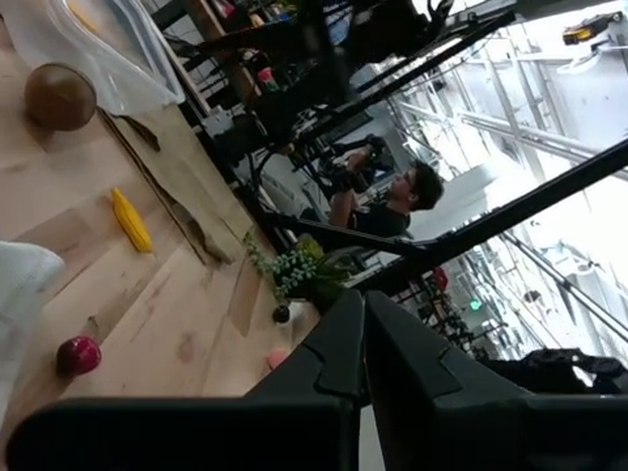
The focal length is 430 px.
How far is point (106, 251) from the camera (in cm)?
34.8
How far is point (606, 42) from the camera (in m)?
3.016
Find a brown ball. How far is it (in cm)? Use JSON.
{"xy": [58, 97], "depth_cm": 34.1}
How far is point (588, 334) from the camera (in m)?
4.255
